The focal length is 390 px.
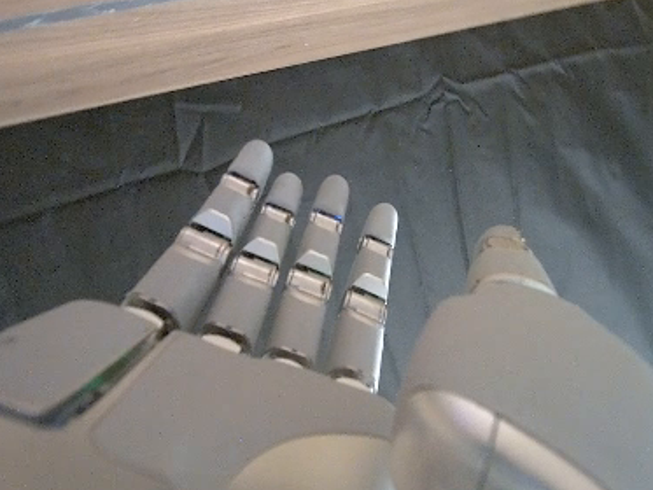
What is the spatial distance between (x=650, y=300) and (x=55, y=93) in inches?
39.31

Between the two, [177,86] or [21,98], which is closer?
[21,98]

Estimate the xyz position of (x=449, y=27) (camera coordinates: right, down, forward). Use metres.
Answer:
(0.177, -0.289, 0.577)

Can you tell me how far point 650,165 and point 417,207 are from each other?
43.8 centimetres

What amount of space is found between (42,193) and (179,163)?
190mm

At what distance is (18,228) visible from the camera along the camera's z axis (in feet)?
1.85

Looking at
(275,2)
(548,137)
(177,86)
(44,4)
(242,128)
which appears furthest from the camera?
(548,137)

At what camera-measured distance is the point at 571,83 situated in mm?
646

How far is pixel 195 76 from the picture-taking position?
19.86 inches

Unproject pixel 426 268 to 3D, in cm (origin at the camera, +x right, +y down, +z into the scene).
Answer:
(17.1, 3.9, 65.9)

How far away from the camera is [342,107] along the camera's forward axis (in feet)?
1.96

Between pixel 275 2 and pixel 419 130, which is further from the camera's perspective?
pixel 419 130

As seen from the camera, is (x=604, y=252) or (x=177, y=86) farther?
(x=604, y=252)

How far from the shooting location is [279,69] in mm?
578

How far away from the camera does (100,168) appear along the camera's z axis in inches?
22.27

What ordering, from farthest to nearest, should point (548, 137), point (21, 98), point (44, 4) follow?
point (548, 137) > point (21, 98) > point (44, 4)

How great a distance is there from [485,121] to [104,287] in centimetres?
64.2

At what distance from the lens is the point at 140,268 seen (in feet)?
1.95

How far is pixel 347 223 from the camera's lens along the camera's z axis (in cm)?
62.8

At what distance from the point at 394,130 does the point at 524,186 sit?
0.24 m

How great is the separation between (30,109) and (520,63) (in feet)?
2.23

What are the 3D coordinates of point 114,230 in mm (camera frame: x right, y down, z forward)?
(-311, -19, 581)

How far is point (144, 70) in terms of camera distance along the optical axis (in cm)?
44.1
